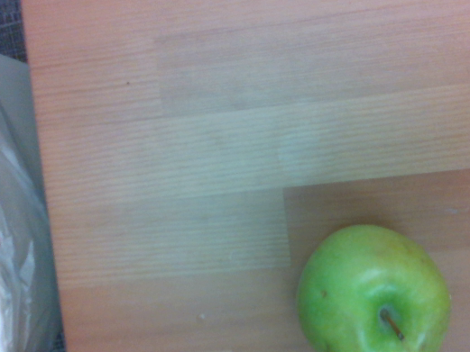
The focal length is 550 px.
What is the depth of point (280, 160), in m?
0.293
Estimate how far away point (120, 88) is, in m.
0.294
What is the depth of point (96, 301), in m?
0.304
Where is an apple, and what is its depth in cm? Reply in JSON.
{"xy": [374, 306], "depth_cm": 24.2}
